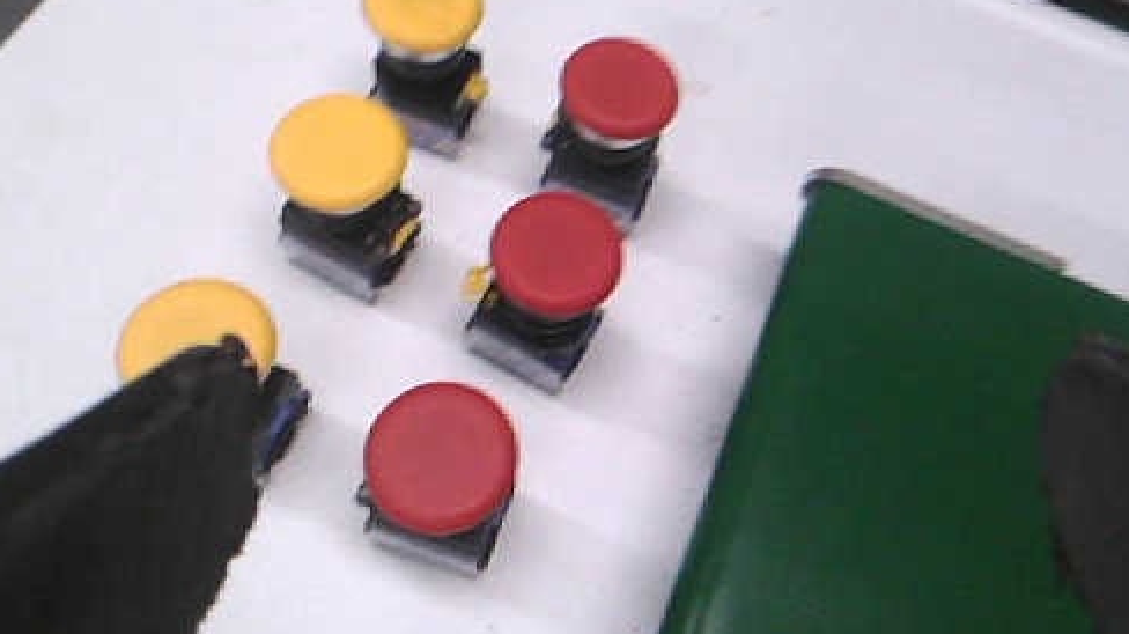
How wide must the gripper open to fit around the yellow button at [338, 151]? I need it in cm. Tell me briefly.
3.7 cm or so.
